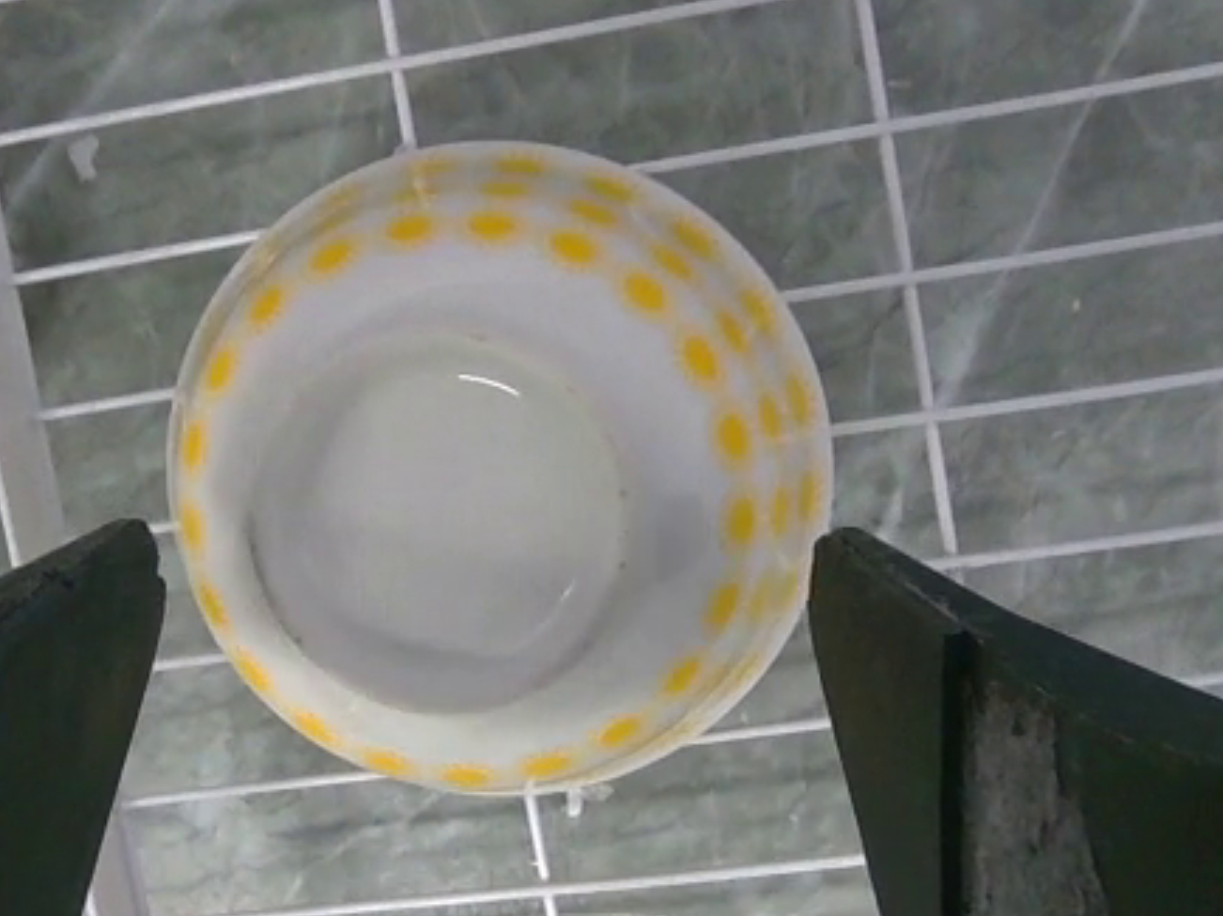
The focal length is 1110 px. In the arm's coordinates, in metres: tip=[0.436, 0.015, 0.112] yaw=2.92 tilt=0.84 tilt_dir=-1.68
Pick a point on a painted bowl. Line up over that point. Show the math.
Painted bowl: at (500, 441)
Where the gripper would land: (515, 523)
Gap right in the picture ≈ -0.003 m
Gap up in the picture ≈ 0.012 m
Picture right, in the arm's axes = (cos(yaw), sin(yaw)) = (cos(2.92), sin(2.92)) = (-0.976, 0.220)
Picture up, in the arm's axes = (-sin(yaw), cos(yaw)) = (-0.220, -0.976)
Move = gap right · picture right + gap up · picture up = -0.003 · (-0.976, 0.220) + 0.012 · (-0.220, -0.976) = (0.000, -0.012) m
Target = tip + move = (0.436, 0.015) + (0.000, -0.012) = (0.436, 0.003) m
Length of the move = √(0.000² + (-0.012)²) = 0.012 m
Lined up to begin with (within 0.02 m)? 0.012 < 0.02, so yes
